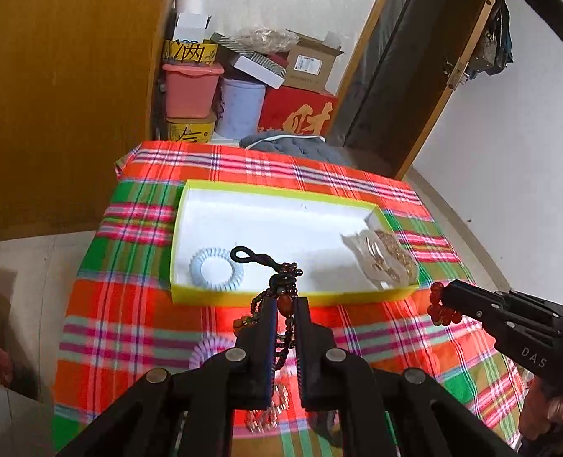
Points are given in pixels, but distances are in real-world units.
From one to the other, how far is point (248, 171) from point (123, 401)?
379mm

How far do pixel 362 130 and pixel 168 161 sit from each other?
74.11 inches

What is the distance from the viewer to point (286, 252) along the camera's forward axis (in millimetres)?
299

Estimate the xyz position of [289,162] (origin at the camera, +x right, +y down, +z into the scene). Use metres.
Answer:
(0.014, -0.118, 0.452)

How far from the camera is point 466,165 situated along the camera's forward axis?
1.51 m

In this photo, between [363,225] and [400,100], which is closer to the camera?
[363,225]

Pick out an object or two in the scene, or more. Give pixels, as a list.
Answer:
- yellow tray (248, 295)

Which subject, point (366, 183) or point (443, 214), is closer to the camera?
point (366, 183)

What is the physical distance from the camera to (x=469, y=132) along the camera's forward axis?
1.43 metres

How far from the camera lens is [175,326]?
0.20 meters

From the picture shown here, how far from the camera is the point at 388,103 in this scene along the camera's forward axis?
1.75 metres

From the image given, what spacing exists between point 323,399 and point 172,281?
6.61 inches

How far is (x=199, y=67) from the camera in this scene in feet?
2.42

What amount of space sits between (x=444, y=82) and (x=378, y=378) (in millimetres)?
1341

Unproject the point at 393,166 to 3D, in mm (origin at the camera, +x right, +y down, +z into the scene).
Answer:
(922, -515, 1940)

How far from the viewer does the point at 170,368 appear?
0.565 feet

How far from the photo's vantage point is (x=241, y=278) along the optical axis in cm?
25.4
